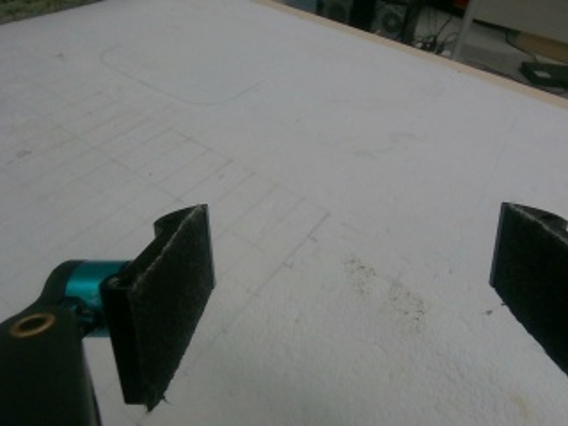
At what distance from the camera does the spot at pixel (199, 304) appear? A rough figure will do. 0.09 m
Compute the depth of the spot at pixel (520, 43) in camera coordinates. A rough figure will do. 2.24 m
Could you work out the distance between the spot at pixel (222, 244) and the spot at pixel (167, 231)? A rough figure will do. 0.13 m
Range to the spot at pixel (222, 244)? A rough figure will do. 0.21 m
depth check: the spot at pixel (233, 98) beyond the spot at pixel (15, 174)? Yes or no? yes
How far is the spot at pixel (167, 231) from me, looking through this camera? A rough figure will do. 0.08 m
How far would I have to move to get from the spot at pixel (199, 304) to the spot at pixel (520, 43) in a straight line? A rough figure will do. 2.80 m
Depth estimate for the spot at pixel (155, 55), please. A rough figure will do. 0.37 m
